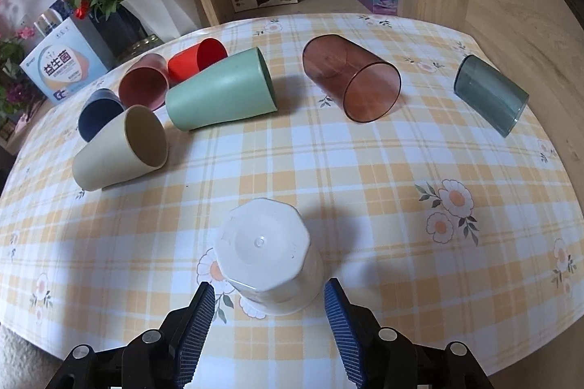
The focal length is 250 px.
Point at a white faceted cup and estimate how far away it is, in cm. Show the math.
Pixel: (271, 258)
Edges: (225, 279), (311, 238)
Size in pixels = sqrt((311 - 225)**2 + (279 - 238)**2) = 95 px
Physical size ~ 4.6 cm
Depth = focal length * physical size / size in pixels = 250 * 4.6 / 95 = 12.1 cm
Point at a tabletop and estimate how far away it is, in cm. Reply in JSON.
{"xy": [352, 169], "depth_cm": 20.6}
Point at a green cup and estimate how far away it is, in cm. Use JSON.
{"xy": [222, 92], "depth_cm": 20.7}
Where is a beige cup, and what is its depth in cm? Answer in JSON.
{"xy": [121, 149], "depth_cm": 19.3}
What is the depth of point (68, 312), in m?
0.205
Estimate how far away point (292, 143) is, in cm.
22.9
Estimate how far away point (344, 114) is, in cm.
23.3
